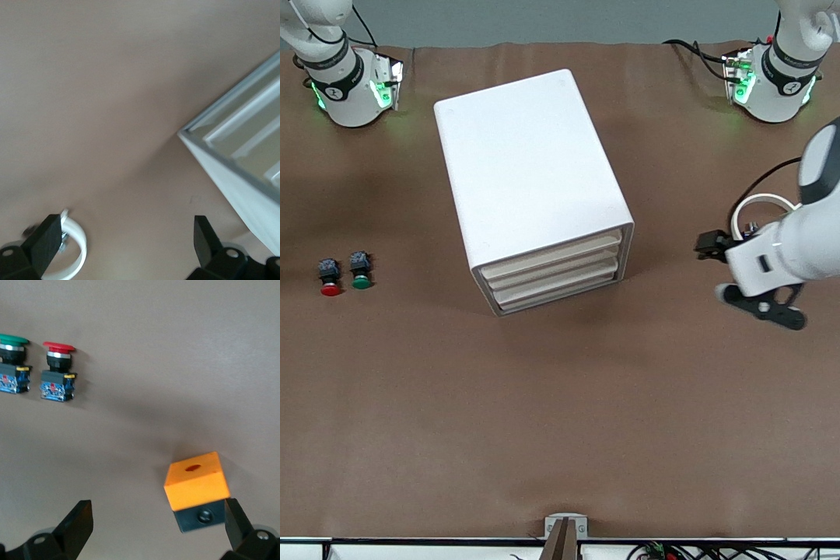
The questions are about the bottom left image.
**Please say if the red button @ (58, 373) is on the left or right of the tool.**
left

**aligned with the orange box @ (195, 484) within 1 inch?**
No

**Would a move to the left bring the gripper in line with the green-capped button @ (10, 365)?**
Yes

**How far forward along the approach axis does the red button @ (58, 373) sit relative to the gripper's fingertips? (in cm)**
15.2

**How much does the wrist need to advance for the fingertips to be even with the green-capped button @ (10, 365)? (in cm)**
16.0

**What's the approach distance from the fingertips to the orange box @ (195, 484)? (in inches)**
3.8

